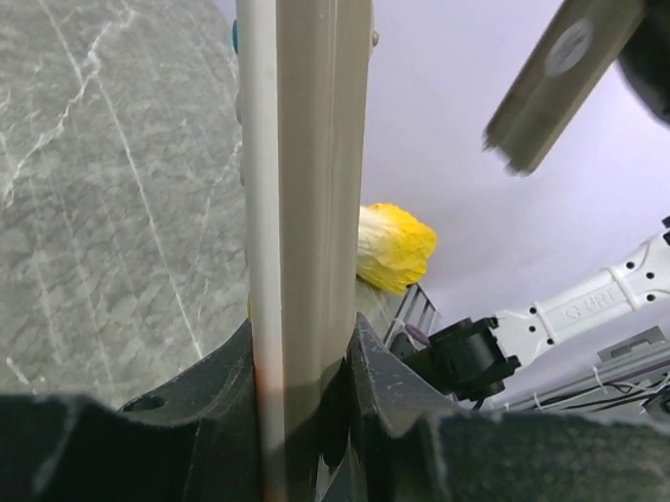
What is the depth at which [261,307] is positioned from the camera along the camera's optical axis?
8.8cm

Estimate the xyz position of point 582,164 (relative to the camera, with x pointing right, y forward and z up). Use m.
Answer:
(0.375, 0.704, 0.131)

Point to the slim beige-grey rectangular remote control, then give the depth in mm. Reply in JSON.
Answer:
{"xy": [307, 157], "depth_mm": 75}

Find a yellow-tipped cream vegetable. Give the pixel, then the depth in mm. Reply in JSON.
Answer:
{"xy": [396, 246], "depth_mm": 623}

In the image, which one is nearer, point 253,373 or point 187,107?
point 253,373

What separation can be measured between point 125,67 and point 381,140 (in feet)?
1.401

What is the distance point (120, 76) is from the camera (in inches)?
18.38

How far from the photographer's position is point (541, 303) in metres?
0.488

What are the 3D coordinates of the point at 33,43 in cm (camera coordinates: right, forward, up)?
(-25.5, 39.4, 17.6)

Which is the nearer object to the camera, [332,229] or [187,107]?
[332,229]

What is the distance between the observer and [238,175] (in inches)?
21.62

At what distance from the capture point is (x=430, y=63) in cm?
73.2

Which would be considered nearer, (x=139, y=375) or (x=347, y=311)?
(x=347, y=311)

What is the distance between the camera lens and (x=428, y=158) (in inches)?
30.52

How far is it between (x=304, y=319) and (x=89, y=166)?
0.351 m

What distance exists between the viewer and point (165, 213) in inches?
16.39

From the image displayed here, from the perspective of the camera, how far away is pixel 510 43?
69.0cm

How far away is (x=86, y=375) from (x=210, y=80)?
1.495ft

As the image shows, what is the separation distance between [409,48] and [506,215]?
309 mm
